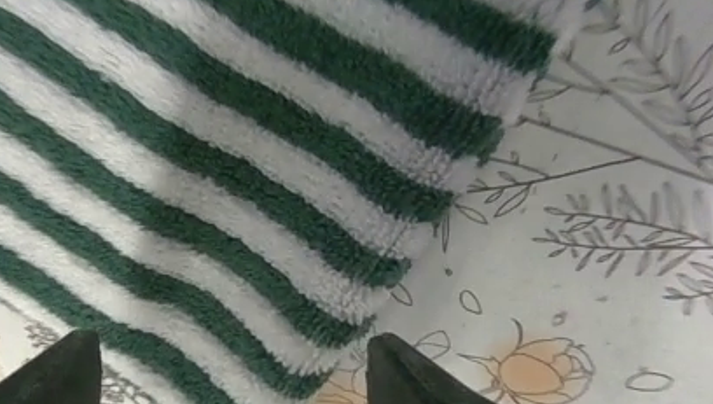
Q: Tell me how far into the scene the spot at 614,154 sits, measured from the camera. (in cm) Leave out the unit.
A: 16
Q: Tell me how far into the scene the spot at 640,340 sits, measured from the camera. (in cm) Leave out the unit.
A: 17
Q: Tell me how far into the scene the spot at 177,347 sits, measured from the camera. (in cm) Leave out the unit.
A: 17
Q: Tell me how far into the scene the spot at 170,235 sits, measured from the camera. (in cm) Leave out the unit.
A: 16
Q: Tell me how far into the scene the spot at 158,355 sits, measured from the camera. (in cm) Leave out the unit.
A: 17
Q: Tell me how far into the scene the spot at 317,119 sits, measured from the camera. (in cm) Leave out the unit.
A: 15
